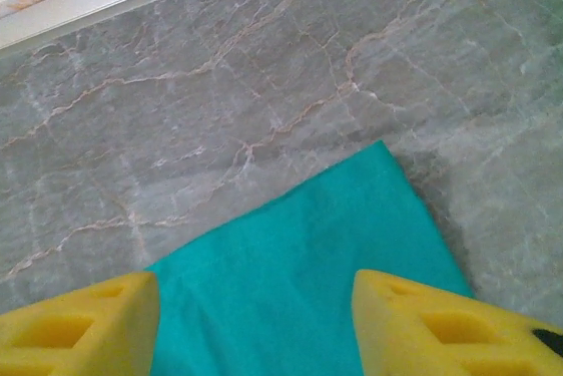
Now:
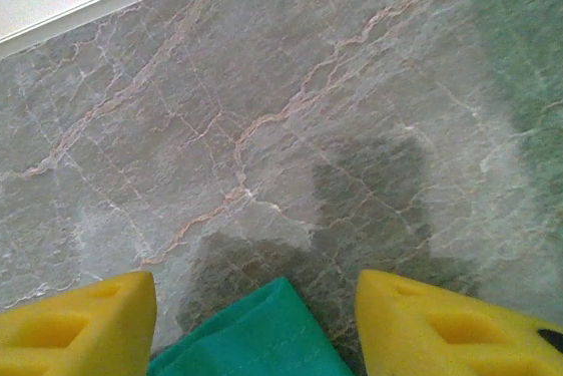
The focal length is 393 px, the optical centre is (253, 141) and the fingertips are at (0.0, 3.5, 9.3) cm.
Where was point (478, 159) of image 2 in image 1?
[519, 64]
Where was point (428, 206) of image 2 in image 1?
[481, 94]
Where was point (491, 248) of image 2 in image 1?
[522, 121]
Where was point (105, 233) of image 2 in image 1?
[248, 112]
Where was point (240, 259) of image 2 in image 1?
[346, 129]
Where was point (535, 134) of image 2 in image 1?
[561, 47]
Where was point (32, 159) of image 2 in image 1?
[196, 63]
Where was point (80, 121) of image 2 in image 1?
[233, 37]
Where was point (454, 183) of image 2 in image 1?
[500, 80]
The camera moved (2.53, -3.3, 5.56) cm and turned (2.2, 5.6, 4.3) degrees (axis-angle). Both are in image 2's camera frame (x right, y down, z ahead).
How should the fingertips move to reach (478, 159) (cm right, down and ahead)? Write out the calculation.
Match in image 1: (519, 64)
Lens distortion: small
Corrected for the turn = (519, 64) rotated by (-2.2, -5.6, -4.3) degrees = (459, 66)
Disparity in y = 66 − 159 = -93 px
Pixels from centre = 66 − 141 = -75 px
Depth = (focal length × move down − pixels from centre × move ahead) ÷ disparity = (393 × (-3.3) − (-75) × 5.56) ÷ (-93) = (-1296.9 − (-417)) ÷ (-93) = -879.9 ÷ (-93) = 9.5 cm
Right of the camera = (x − centre x) × depth ÷ focal length = (478 − 253) × 9.5 ÷ 393 = 5.4 cm
Down from the camera = (y − centre y) × depth ÷ focal length = (159 − 141) × 9.5 ÷ 393 = 0.4 cm
From the fingertips = (right, down, depth) − fingertips = (5.4, 0.4, 9.5) − (0.0, 3.5, 9.3) = (5.4, -3.1, 0.2) cm
Between the fingers? no
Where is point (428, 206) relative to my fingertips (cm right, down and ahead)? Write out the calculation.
Match in image 1: (481, 94)
Lens distortion: small
Corrected for the turn = (481, 94) rotated by (-2.2, -5.6, -4.3) degrees = (428, 97)
Disparity in y = 97 − 206 = -109 px
Pixels from centre = 97 − 141 = -44 px
Depth = (focal length × move down − pixels from centre × move ahead) ÷ disparity = (393 × (-3.3) − (-44) × 5.56) ÷ (-109) = (-1296.9 − (-244.64)) ÷ (-109) = -1052.26 ÷ (-109) = 9.7 cm
Right of the camera = (x − centre x) × depth ÷ focal length = (428 − 253) × 9.7 ÷ 393 = 4.3 cm
Down from the camera = (y − centre y) × depth ÷ focal length = (206 − 141) × 9.7 ÷ 393 = 1.6 cm
From the fingertips = (right, down, depth) − fingertips = (4.3, 1.6, 9.7) − (0.0, 3.5, 9.3) = (4.3, -1.9, 0.4) cm
Between the fingers? maybe
